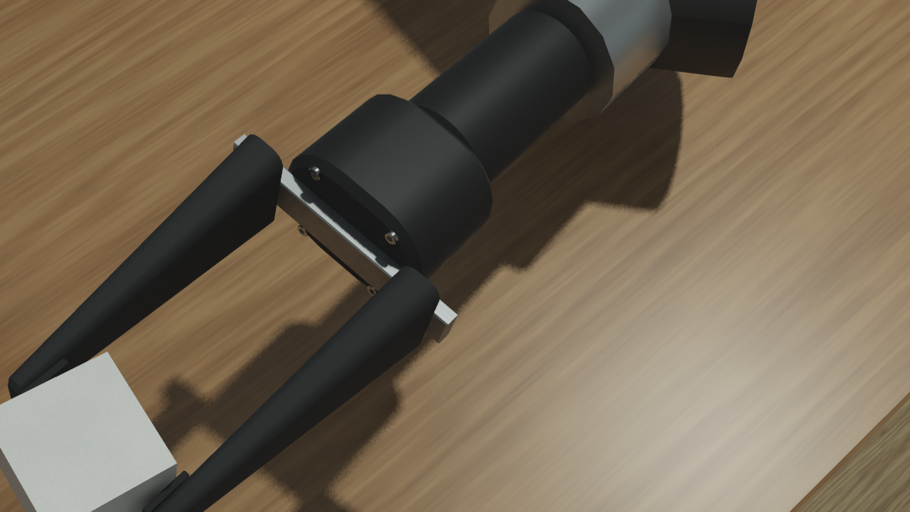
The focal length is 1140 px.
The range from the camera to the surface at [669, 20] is 459 millimeters.
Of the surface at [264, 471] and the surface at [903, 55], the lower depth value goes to the surface at [264, 471].
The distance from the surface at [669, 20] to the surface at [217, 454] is 252 millimeters.
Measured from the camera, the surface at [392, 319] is 358 millimeters away.
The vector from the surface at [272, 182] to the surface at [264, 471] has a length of 146 millimeters.
